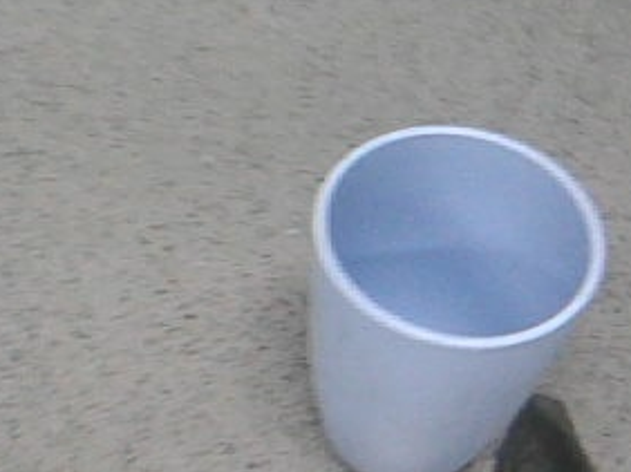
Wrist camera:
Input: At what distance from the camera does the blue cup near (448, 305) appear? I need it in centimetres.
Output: 36.4 centimetres
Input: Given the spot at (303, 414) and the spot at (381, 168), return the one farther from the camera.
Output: The spot at (303, 414)
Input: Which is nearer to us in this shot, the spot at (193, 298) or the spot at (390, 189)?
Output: The spot at (390, 189)
